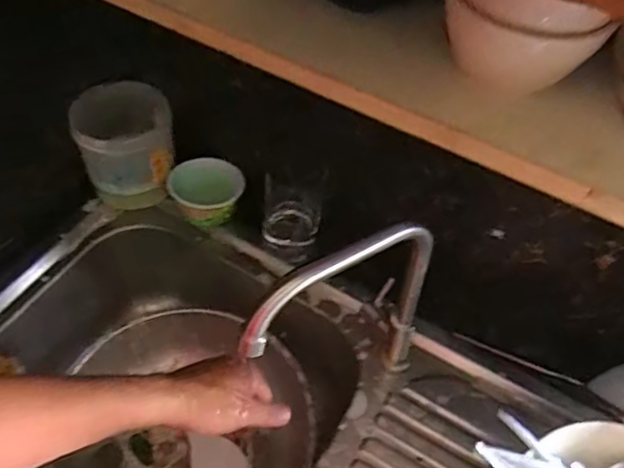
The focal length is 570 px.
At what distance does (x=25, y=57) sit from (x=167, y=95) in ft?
0.558

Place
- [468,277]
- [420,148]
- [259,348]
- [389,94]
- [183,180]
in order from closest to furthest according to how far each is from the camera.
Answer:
[389,94], [259,348], [420,148], [468,277], [183,180]

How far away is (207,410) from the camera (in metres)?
0.488

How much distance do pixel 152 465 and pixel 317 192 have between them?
1.316 feet

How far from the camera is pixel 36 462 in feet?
1.382

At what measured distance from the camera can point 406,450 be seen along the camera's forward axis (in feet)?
1.924

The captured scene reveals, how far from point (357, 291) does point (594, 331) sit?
26.2 centimetres

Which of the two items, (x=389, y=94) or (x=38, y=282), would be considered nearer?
(x=389, y=94)

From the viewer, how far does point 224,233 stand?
73.2 centimetres

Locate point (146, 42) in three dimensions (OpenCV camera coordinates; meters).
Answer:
(-0.178, -0.206, 0.613)

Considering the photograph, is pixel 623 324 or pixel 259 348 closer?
pixel 259 348

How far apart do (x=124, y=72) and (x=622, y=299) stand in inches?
23.20

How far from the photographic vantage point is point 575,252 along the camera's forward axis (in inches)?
21.56

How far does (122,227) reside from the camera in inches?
29.01

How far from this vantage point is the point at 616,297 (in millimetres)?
566

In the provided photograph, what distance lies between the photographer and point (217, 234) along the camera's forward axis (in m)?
0.734

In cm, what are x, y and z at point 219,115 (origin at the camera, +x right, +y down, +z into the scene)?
(-11.6, -14.8, 71.2)

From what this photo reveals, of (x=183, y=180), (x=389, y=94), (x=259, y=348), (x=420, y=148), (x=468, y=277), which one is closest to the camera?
(x=389, y=94)

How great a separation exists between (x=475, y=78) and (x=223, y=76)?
373 millimetres

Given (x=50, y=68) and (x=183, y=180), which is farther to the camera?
(x=183, y=180)

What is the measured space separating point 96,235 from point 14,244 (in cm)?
9.4

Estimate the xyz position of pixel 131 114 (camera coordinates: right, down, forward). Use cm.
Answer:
(-22.8, -15.0, 71.8)

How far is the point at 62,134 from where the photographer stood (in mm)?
696
